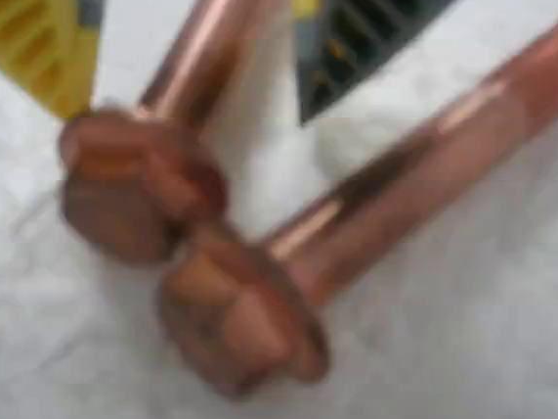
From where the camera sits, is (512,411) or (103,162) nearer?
(103,162)

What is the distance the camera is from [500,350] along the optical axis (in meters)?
0.16

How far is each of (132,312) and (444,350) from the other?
107 millimetres

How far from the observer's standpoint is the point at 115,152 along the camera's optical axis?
100mm

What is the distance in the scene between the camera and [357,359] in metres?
0.15

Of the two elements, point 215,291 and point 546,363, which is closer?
point 215,291

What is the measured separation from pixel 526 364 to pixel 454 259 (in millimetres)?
58

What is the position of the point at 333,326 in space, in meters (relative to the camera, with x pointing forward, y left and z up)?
(0.150, -0.018, -0.039)

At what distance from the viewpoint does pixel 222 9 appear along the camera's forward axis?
0.11 metres

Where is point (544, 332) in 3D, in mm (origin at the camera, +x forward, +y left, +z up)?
(160, -95, -44)

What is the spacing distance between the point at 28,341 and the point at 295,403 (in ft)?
0.30

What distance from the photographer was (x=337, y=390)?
0.524 ft

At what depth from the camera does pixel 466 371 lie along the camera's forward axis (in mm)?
164

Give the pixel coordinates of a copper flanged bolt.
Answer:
(142,172)

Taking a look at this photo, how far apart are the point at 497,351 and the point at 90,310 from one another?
141 mm

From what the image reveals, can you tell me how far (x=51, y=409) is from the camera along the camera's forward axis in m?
0.15

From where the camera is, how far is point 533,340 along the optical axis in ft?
0.53
